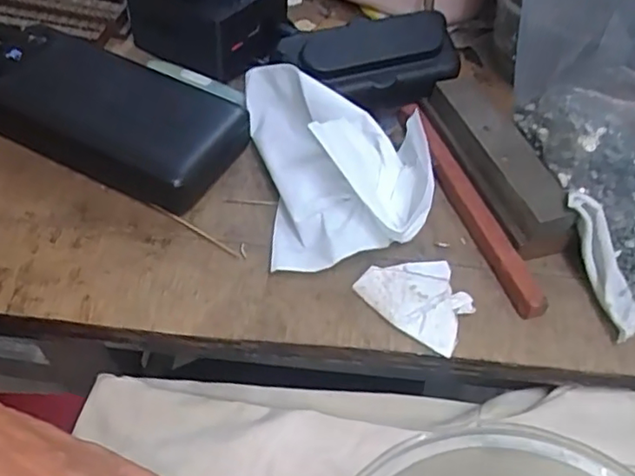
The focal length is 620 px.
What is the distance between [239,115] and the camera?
33.7cm

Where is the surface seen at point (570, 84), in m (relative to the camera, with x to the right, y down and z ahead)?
(0.136, -0.082, 0.336)

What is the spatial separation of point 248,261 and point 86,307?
7.8cm

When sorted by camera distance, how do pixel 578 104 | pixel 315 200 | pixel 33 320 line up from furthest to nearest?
1. pixel 578 104
2. pixel 315 200
3. pixel 33 320

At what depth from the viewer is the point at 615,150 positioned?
13.69 inches

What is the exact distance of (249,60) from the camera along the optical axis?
0.381m

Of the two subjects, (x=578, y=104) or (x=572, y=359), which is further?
(x=578, y=104)

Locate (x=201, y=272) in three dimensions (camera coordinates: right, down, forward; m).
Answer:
(-0.056, 0.017, 0.299)

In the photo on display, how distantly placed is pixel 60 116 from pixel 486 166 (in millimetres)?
225

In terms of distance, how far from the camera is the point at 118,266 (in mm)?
296

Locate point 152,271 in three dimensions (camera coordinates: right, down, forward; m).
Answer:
(-0.080, 0.016, 0.297)

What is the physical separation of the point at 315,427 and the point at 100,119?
0.194 m

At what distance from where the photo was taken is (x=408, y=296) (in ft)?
0.955

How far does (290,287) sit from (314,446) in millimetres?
75

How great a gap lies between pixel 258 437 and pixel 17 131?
212mm

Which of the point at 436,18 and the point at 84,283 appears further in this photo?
the point at 436,18

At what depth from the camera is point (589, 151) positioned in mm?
341

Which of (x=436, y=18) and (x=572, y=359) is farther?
(x=436, y=18)

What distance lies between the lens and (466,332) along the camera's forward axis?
28.8cm

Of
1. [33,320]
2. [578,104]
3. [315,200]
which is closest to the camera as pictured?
[33,320]

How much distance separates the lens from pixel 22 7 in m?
0.404

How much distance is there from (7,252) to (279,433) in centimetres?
15.6

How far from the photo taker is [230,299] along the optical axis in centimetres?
29.1
